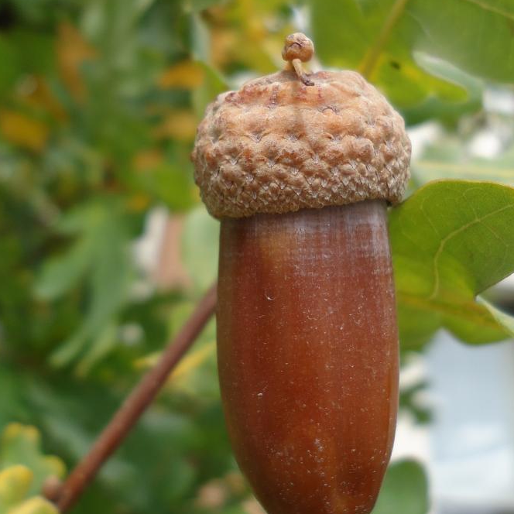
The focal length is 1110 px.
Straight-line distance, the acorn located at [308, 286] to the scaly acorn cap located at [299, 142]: 1.1 cm.
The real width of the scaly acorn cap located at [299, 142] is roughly 1.7 cm.
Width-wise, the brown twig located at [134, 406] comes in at 0.2 cm.
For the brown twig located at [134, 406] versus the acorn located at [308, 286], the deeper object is the brown twig.
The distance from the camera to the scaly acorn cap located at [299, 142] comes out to 8.6 cm.
